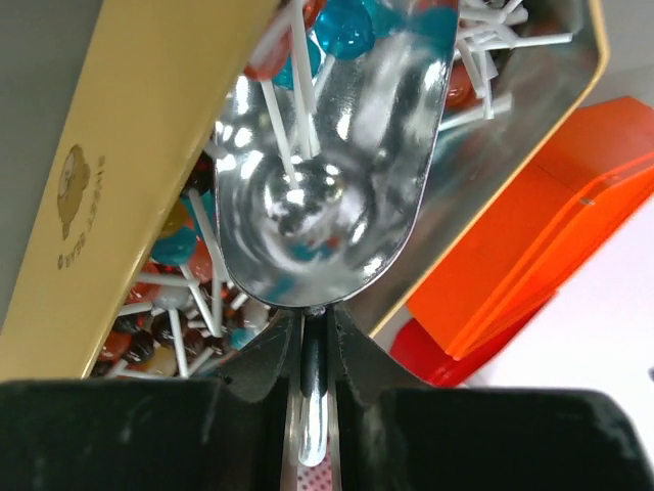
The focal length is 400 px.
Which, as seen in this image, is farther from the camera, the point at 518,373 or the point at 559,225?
the point at 518,373

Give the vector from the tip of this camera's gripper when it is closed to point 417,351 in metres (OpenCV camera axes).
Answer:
(0.090, 0.077, 0.231)

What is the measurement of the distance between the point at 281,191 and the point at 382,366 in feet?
0.186

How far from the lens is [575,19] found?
0.105 meters

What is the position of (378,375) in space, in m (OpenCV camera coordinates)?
(0.010, 0.025, 0.078)

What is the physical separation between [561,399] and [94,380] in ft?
0.133

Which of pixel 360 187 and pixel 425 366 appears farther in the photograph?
pixel 425 366

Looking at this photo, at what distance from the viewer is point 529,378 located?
0.604 m

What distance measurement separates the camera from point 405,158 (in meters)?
0.116

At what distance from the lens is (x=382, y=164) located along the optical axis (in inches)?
4.64

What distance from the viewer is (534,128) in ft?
0.416

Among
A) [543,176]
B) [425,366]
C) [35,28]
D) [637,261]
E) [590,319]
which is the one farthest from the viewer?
[590,319]

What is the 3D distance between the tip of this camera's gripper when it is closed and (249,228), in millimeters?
47

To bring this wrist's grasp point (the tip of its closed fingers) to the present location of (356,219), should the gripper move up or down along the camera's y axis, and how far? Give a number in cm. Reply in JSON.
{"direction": "up", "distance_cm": 2.9}

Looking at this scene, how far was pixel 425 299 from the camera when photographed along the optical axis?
320 millimetres

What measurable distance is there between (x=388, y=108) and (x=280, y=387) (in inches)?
3.14

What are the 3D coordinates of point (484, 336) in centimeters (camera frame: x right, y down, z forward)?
(13.9, 7.7, 35.1)

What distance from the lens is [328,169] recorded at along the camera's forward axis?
11.5cm

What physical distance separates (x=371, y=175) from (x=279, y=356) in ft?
0.196

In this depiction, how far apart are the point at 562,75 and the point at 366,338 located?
0.097m

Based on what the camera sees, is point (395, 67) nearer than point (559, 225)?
Yes

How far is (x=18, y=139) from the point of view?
8.9 cm

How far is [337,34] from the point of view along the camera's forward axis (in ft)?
0.323

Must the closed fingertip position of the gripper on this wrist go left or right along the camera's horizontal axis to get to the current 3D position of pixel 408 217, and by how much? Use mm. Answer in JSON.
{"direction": "right", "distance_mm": 29}

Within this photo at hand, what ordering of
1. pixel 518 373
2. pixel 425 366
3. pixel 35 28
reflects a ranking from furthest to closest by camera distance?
pixel 518 373
pixel 425 366
pixel 35 28

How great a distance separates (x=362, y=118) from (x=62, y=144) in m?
0.077

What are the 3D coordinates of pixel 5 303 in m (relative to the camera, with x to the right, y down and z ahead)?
(-0.097, 0.016, 0.120)
